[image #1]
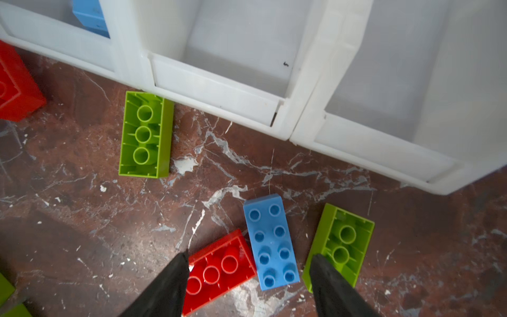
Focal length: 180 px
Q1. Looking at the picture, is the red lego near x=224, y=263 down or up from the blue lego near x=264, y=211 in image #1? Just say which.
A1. Down.

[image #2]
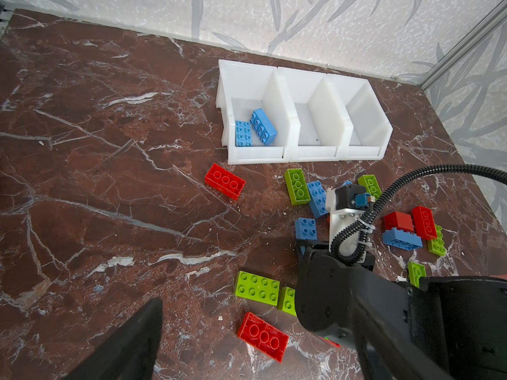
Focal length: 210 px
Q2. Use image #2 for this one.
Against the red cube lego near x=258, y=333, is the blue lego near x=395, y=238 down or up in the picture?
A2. Up.

